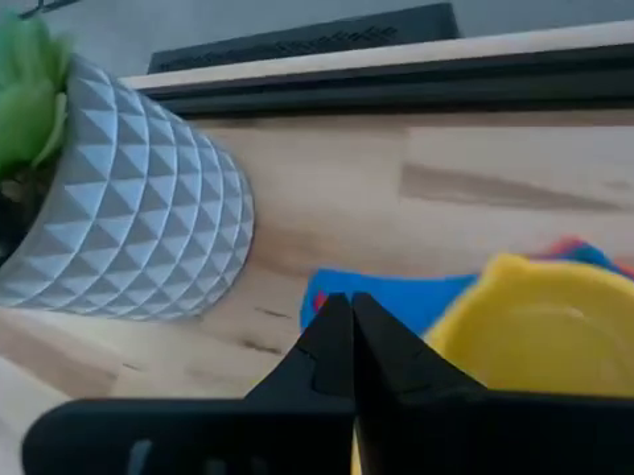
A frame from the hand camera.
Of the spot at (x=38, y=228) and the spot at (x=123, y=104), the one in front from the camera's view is the spot at (x=38, y=228).
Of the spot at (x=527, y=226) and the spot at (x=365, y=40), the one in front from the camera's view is the spot at (x=527, y=226).
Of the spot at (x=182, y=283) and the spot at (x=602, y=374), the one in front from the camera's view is the spot at (x=602, y=374).
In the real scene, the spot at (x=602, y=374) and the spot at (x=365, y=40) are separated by 23.8 in, point to point.
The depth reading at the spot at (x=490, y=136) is 8.8 in.
